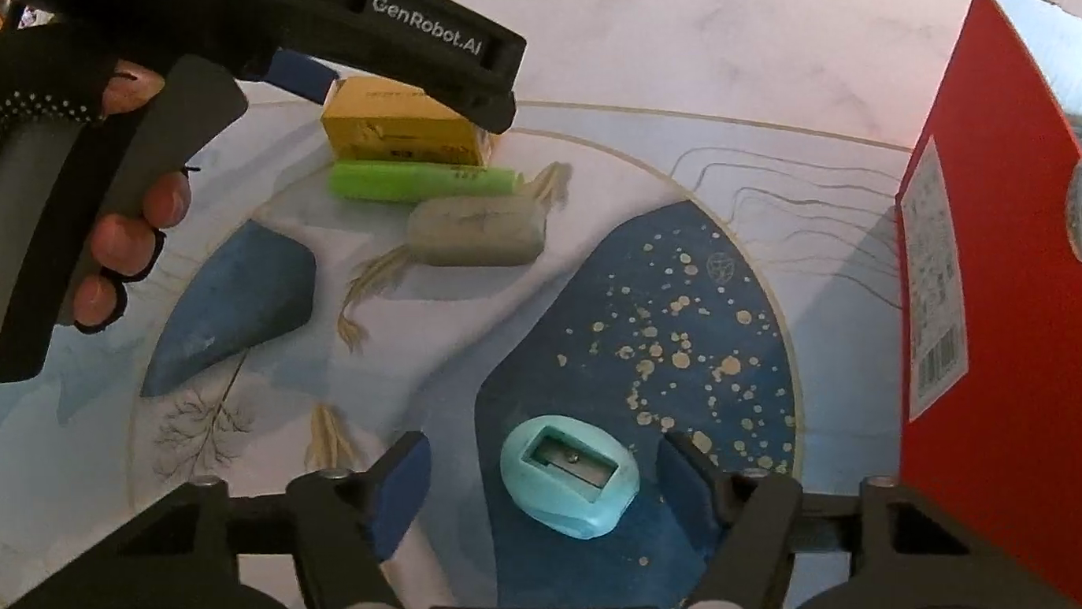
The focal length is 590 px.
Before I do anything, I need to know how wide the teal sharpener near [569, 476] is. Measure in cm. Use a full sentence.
The estimated width of the teal sharpener near [569, 476] is 3.7 cm.
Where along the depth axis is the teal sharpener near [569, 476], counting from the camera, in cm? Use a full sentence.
The distance between the lens and the teal sharpener near [569, 476] is 14.9 cm.
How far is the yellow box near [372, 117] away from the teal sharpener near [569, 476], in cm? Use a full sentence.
As the crow flies, the yellow box near [372, 117] to the teal sharpener near [569, 476] is 16.0 cm.
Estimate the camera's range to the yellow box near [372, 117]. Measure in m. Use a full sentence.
The yellow box near [372, 117] has a depth from the camera of 0.223 m.
